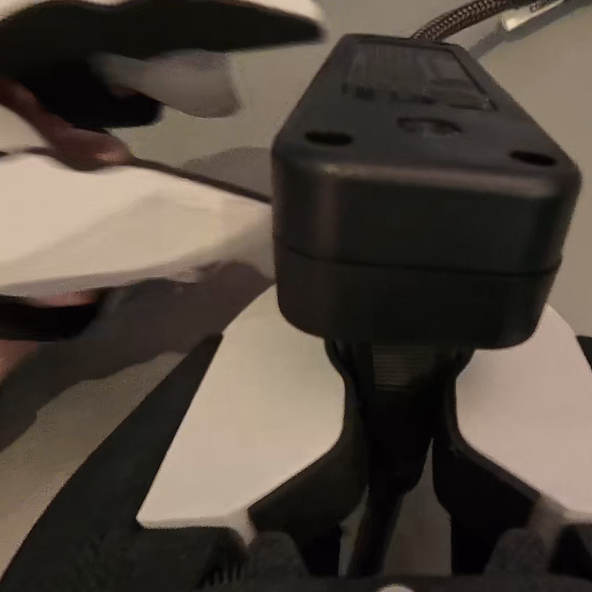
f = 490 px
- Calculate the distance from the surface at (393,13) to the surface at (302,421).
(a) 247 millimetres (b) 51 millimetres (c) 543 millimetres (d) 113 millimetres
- a
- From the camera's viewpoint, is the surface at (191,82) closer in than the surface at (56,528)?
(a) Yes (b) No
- b
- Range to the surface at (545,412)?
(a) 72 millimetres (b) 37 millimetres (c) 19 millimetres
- a
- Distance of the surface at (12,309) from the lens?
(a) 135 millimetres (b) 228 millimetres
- a
